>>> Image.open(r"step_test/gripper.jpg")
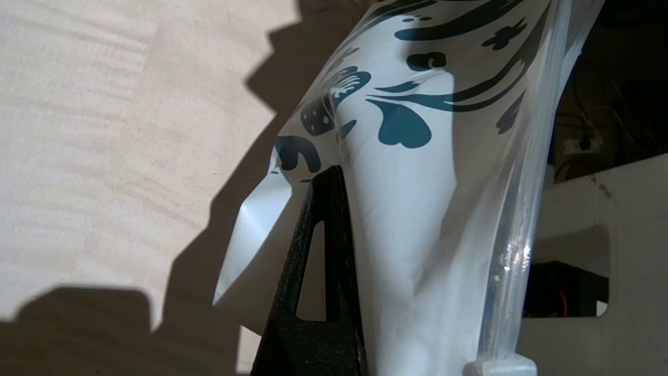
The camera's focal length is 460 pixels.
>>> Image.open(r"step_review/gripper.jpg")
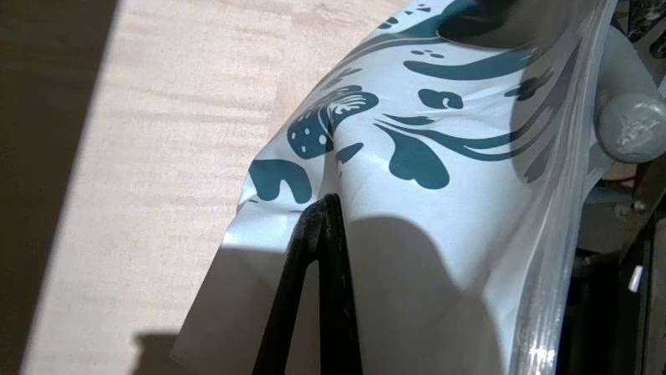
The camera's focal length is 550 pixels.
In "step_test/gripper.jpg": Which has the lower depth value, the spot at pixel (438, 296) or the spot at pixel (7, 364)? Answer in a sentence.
The spot at pixel (438, 296) is closer.
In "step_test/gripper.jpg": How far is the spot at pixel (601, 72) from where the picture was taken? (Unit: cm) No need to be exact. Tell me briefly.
Roughly 182 centimeters from the viewpoint.
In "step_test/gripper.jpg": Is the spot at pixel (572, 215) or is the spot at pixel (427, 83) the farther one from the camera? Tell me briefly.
The spot at pixel (572, 215).
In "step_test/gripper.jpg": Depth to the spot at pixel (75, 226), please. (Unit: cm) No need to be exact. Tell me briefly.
Approximately 20 centimeters.
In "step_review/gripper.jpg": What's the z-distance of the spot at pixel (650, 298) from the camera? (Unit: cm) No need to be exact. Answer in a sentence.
It's about 44 centimeters away.
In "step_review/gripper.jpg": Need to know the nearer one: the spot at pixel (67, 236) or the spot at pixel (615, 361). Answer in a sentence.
The spot at pixel (67, 236) is in front.
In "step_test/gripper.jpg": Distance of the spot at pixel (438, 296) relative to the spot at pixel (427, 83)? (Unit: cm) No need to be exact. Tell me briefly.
6 centimeters
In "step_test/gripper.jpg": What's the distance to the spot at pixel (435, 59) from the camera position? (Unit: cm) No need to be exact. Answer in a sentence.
I'd estimate 13 centimeters.
